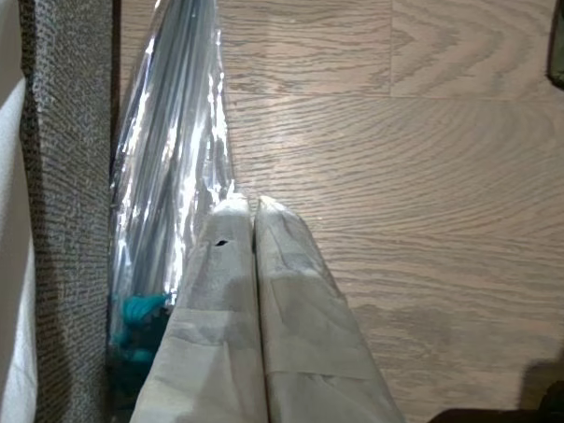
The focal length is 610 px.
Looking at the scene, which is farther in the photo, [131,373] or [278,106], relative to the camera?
[278,106]

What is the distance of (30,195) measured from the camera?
26.5 centimetres

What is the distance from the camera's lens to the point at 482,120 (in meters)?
0.625

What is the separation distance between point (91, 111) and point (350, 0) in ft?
1.092

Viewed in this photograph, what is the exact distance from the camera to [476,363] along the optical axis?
611mm

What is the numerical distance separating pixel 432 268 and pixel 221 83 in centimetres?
27.1

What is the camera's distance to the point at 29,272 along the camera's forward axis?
240 mm

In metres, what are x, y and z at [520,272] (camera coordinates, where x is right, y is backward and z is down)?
(0.227, -0.621, 0.060)

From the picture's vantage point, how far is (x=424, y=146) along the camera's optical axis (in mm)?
618

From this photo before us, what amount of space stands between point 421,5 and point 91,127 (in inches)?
15.06

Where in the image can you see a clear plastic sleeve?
(170, 134)

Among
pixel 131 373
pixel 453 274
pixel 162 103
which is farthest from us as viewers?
pixel 453 274

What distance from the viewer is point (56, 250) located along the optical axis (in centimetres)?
29.6

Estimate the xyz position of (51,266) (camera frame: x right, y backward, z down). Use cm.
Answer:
(-11.6, -28.9, 2.7)

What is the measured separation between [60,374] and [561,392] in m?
0.478

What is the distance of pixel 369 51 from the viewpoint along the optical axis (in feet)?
2.023

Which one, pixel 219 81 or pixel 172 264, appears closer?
pixel 172 264

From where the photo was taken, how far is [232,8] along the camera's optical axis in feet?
1.981
